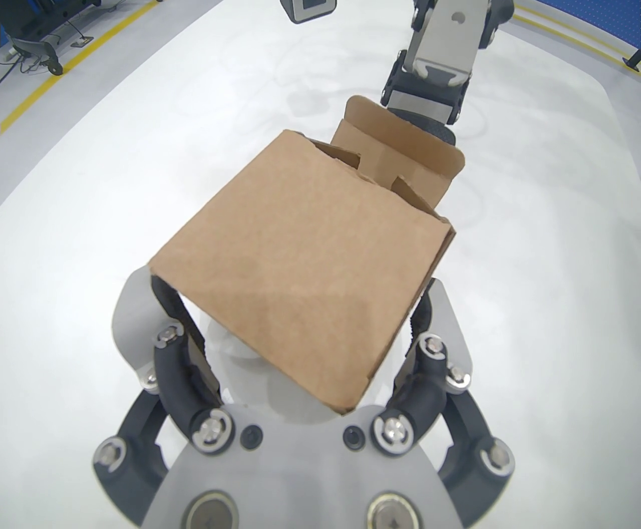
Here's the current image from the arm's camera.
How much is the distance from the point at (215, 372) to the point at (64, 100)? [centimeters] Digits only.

177.6

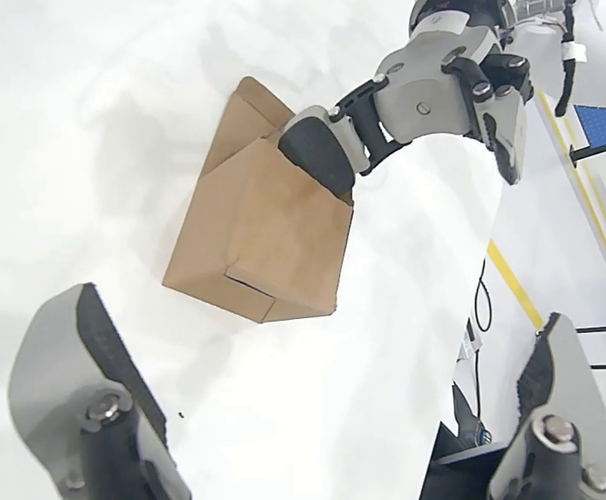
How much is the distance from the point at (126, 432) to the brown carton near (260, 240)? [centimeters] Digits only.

15.4

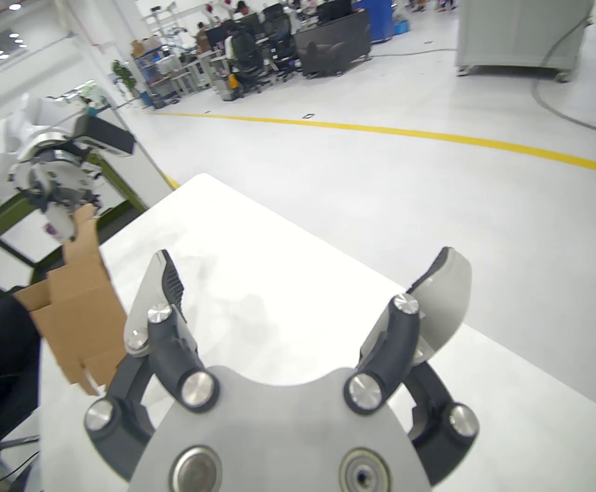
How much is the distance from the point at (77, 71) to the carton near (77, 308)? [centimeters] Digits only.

703.3

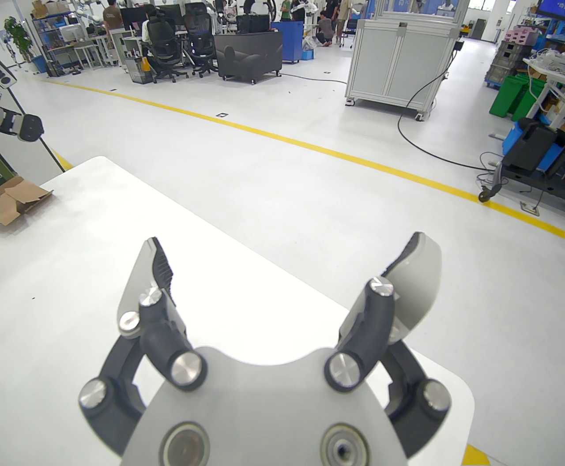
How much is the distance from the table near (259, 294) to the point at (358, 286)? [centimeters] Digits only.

77.7

